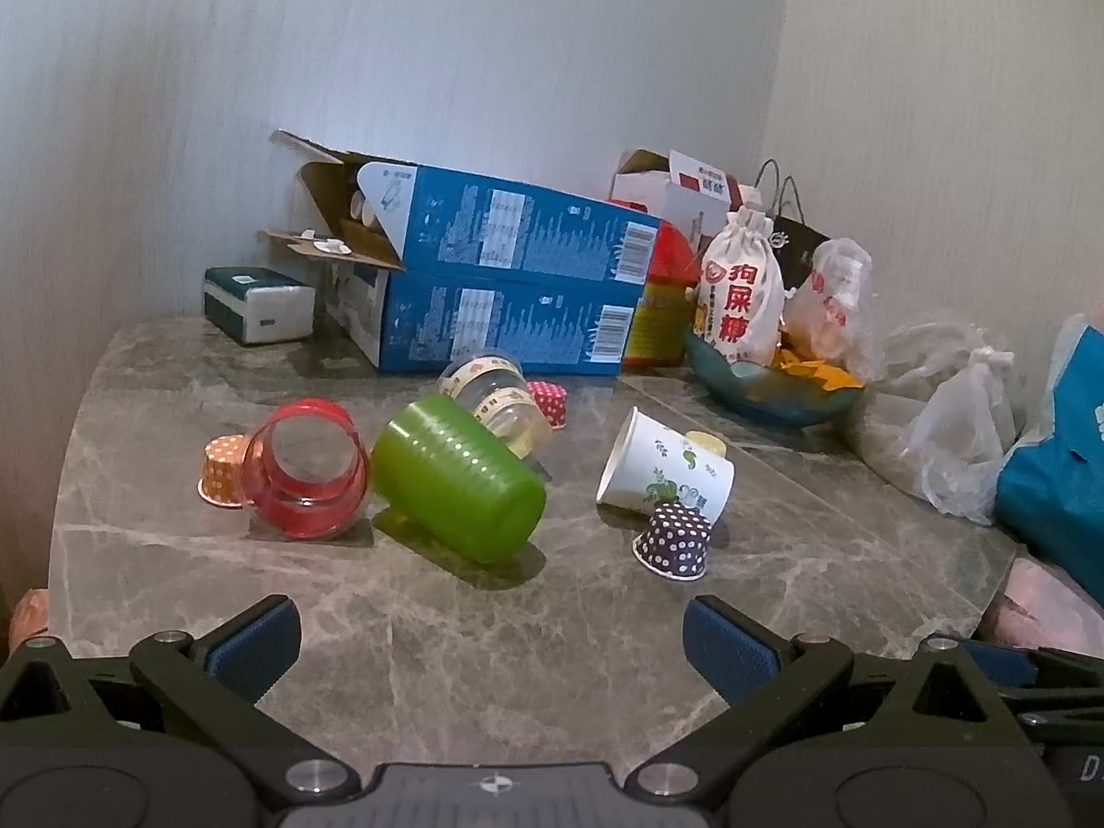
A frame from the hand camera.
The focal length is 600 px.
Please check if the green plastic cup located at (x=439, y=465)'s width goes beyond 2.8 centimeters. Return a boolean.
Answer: True
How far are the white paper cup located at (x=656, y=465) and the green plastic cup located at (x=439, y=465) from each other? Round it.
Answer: 15 centimeters
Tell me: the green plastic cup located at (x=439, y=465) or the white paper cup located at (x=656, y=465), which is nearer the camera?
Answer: The green plastic cup
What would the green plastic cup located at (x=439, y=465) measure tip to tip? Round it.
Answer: 10 centimeters
